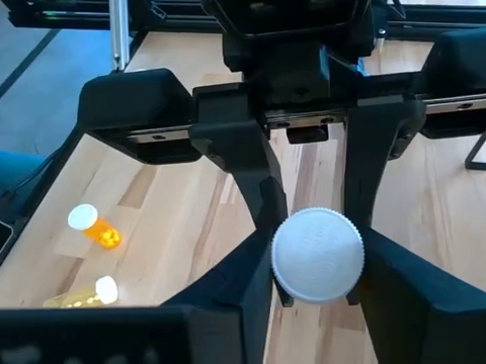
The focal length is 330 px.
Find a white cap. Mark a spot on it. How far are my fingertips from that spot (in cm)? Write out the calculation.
Where the fingertips would meet: at (316, 237), depth ~ 10.9 cm
White cap: at (317, 246), depth ~ 8.8 cm
Forward = object depth - fingertip depth = 8.8 - 10.9 = -2.1 cm
Right of the fingertips ~ -0.2 cm
Down from the fingertips ~ -0.1 cm
Straight-line distance = sqrt(forward**2 + right**2 + down**2) = sqrt((-2.1)**2 + (-0.2)**2 + (-0.1)**2) = 2.1 cm
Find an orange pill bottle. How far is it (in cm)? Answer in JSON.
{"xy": [83, 220], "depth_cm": 31.7}
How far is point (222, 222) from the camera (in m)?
0.375
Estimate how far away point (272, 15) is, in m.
0.106
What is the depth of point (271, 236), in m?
0.097
